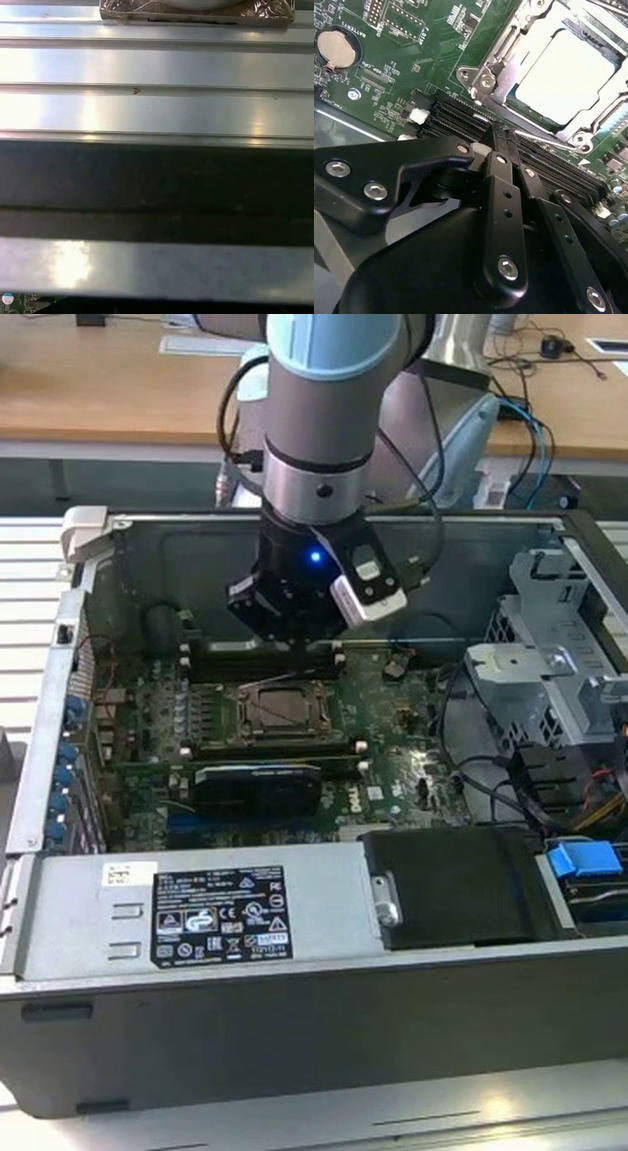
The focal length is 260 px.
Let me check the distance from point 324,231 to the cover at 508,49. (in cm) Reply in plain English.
About 11.5 cm, straight-line.
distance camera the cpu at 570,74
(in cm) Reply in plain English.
It's roughly 13.7 cm from the lens.
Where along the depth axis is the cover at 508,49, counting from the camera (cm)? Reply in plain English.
Maybe 13.4 cm.
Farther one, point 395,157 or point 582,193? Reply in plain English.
Point 582,193, it's more distant.
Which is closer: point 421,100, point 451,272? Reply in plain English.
Closer: point 451,272
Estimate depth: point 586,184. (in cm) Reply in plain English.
Estimated at 18.9 cm.
